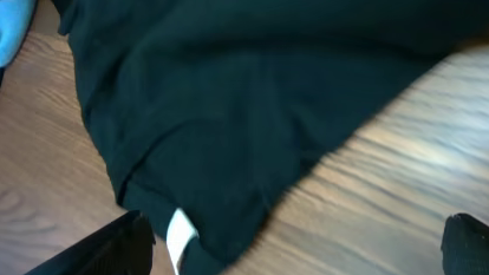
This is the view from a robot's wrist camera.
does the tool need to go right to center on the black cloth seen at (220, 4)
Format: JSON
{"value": false}
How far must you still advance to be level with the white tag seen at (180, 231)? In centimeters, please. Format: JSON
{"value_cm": 10.9}
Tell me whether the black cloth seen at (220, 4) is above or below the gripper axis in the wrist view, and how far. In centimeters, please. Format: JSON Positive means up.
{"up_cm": 2.2}
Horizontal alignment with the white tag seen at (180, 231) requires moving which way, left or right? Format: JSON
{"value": "left"}
